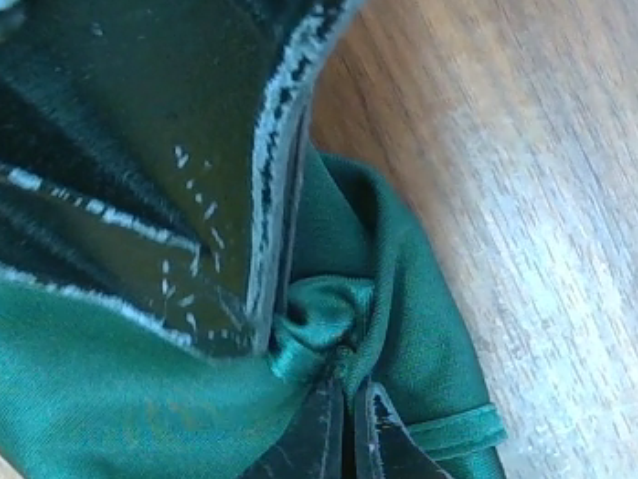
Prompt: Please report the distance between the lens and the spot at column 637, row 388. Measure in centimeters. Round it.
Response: 15 centimeters

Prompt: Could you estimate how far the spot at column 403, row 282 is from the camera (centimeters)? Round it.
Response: 15 centimeters

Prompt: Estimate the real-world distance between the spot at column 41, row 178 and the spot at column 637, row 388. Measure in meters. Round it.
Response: 0.13 meters

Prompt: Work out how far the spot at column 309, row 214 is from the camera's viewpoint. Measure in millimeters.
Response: 147 millimeters

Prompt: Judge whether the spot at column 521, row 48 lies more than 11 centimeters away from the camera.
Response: Yes

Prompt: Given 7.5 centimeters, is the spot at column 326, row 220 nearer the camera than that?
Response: No

